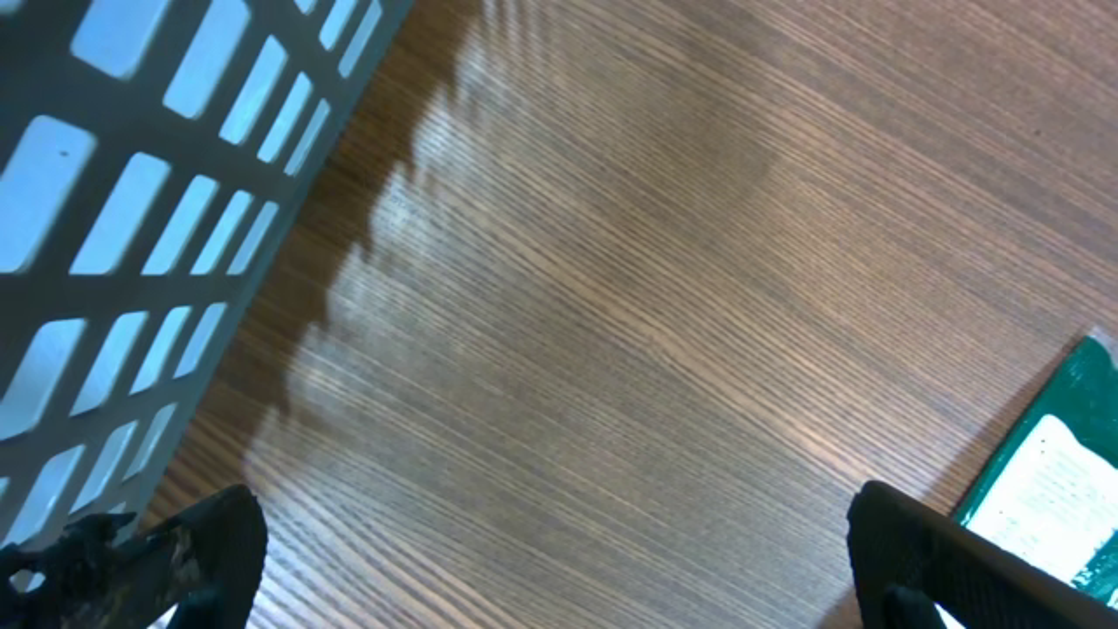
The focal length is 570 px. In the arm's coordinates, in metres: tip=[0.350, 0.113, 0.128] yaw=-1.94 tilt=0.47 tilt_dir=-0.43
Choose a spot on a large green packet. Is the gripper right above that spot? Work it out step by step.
Large green packet: pixel (1038, 505)
Where the gripper would land: (546, 402)
Error right in the image ~ 0.215 m
Error up in the image ~ -0.043 m
Image right, in the arm's axes = (cos(yaw), sin(yaw)) = (cos(-1.94), sin(-1.94)) = (-0.361, -0.933)
Image up, in the arm's axes = (-sin(yaw), cos(yaw)) = (0.933, -0.361)
Move = error right * image right + error up * image up = 0.215 * (-0.361, -0.933) + (-0.043) * (0.933, -0.361) = (-0.118, -0.185) m
New position = tip + move = (0.350, 0.113) + (-0.118, -0.185) = (0.232, -0.072) m
Distance to move = sqrt((-0.118)**2 + (-0.185)**2) = 0.219 m
Lined up (within 0.02 m)? 0.219 >= 0.02, so no
